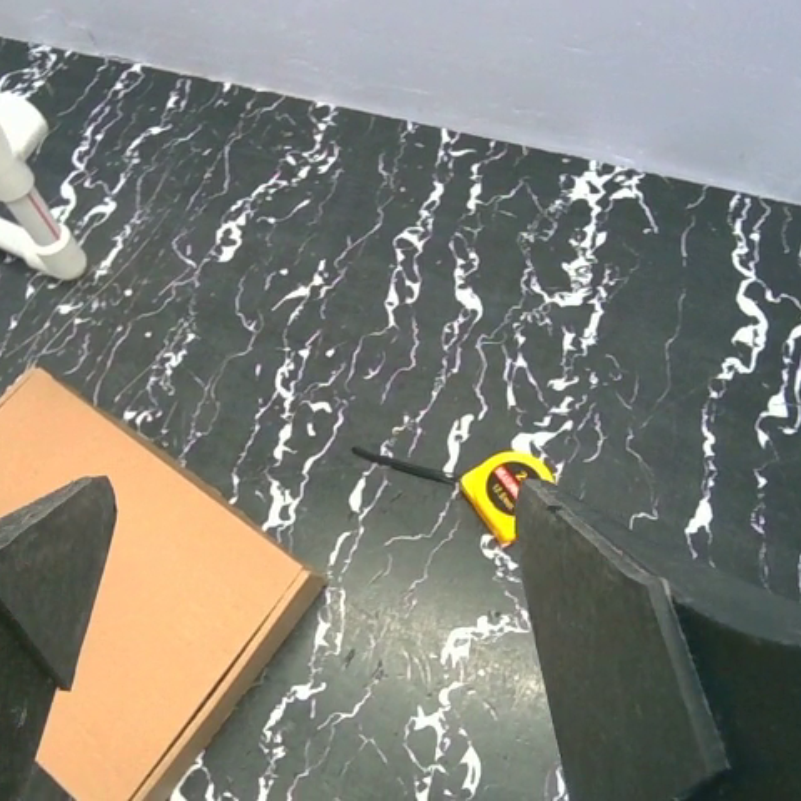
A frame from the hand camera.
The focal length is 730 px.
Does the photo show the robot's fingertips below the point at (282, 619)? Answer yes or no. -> no
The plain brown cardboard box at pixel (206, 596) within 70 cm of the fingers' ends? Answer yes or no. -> yes
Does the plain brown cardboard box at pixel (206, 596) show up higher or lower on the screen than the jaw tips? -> lower
